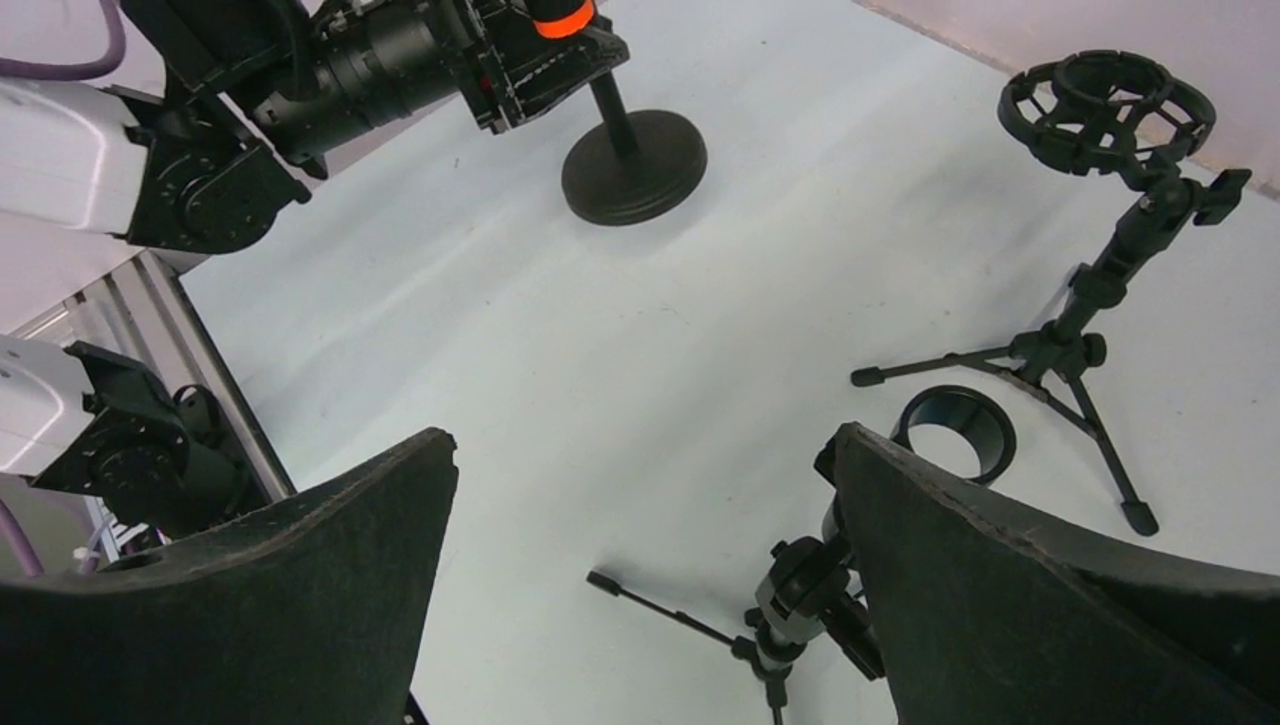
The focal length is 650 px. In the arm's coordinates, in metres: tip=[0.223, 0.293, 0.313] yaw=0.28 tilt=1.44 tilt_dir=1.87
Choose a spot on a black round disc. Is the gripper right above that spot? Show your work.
Black round disc: pixel (624, 189)
Going straight down, the gripper lands at: (718, 639)
Gap right in the picture ≈ -0.044 m
Gap up in the picture ≈ 0.285 m
Picture right, in the arm's axes = (cos(yaw), sin(yaw)) = (cos(0.28), sin(0.28)) = (0.961, 0.276)
Picture up, in the arm's axes = (-sin(yaw), cos(yaw)) = (-0.276, 0.961)
Move = gap right × picture right + gap up × picture up = -0.044 × (0.961, 0.276) + 0.285 × (-0.276, 0.961) = (-0.121, 0.262) m
New position = tip + move = (0.223, 0.293) + (-0.121, 0.262) = (0.102, 0.555) m
Distance to move = √((-0.121)² + 0.262²) = 0.289 m
Lined up (within 0.02 m)? 0.289 ≥ 0.02, so no
